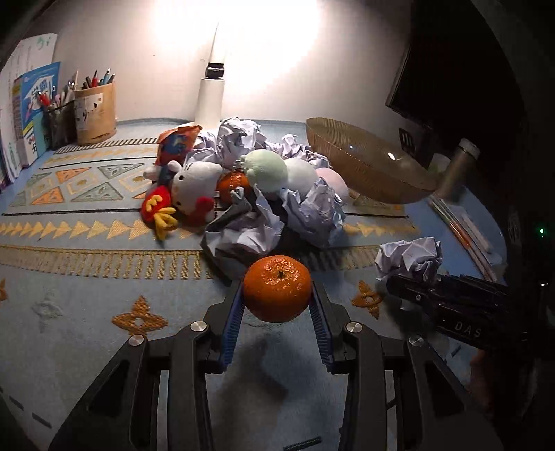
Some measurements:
If something moved straight from the lens to each object at the same pace, which trip, to the mandarin orange near (276, 288) or the Hello Kitty plush, would be quicker?
The mandarin orange
If something struck the Hello Kitty plush on its right as seen in the photo, would the Hello Kitty plush move toward the edge or the middle of the frame?
The edge
